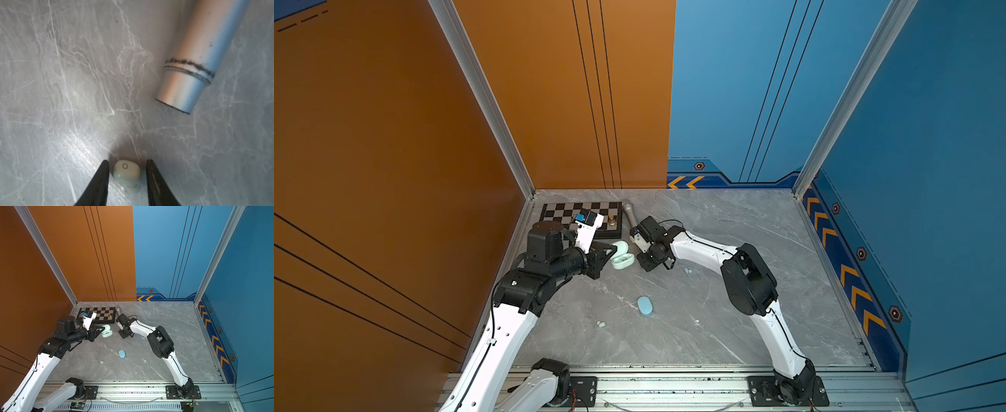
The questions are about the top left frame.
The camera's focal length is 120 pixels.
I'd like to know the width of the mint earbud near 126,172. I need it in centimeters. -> It's about 2.2cm across.
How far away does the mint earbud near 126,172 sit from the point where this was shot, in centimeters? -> Close to 8.9cm.
